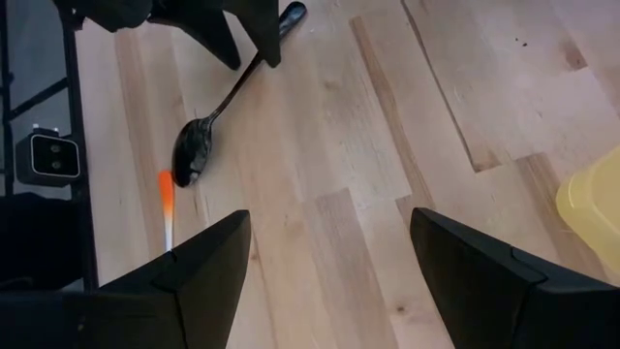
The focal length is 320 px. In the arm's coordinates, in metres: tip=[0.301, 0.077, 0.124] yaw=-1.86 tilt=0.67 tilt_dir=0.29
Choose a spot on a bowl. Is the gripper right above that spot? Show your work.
Bowl: at (595, 208)
Going straight down, the gripper lands at: (396, 229)
Gap right in the picture ≈ 0.096 m
Gap up in the picture ≈ 0.008 m
Picture right, in the arm's axes = (cos(yaw), sin(yaw)) = (cos(-1.86), sin(-1.86)) = (-0.285, -0.958)
Picture up, in the arm's axes = (-sin(yaw), cos(yaw)) = (0.958, -0.285)
Move = gap right * picture right + gap up * picture up = 0.096 * (-0.285, -0.958) + 0.008 * (0.958, -0.285) = (-0.020, -0.094) m
Target = tip + move = (0.301, 0.077) + (-0.020, -0.094) = (0.281, -0.017) m
Distance to move = sqrt((-0.020)^2 + (-0.094)^2) = 0.096 m
Lined up (within 0.02 m)? 0.096 >= 0.02, so no
